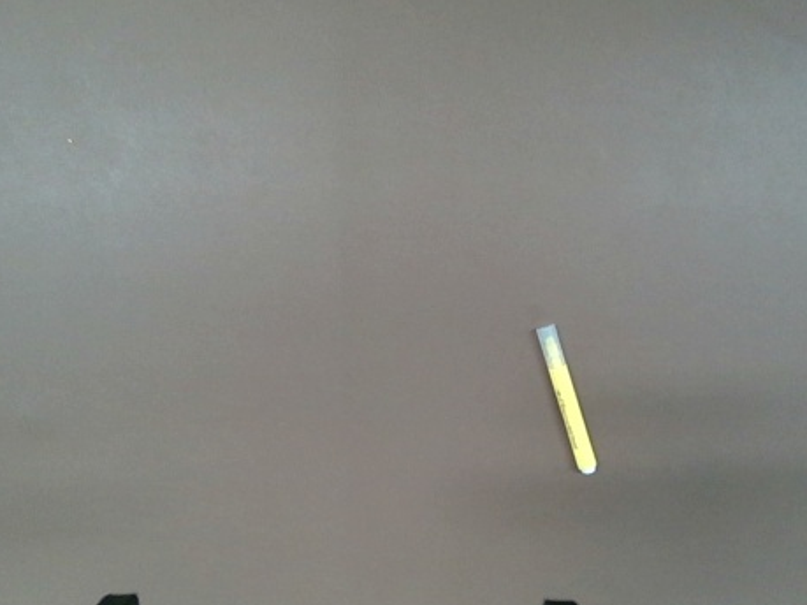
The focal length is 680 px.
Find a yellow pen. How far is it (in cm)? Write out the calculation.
Pixel: (565, 400)
Edge pixels: (545, 325), (590, 473)
Size in the image = √((590 − 545)² + (473 − 325)²) = 155 px
Real size ≈ 13.5 cm
Depth = focal length × real size ÷ size in the image = 680 × 13.5 ÷ 155 = 59.2 cm
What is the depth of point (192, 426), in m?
0.583
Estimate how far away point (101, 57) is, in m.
0.531
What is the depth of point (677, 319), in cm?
56.4
